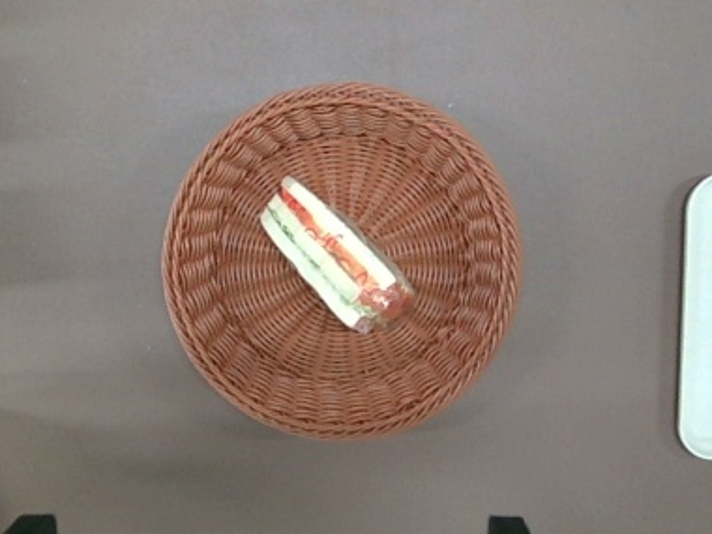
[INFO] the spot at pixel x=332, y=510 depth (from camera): 64.8 centimetres
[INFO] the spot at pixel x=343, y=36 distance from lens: 60.3 centimetres
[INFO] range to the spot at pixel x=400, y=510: 65.2 centimetres
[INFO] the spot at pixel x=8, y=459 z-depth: 62.8 centimetres
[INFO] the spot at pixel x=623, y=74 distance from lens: 61.9 centimetres
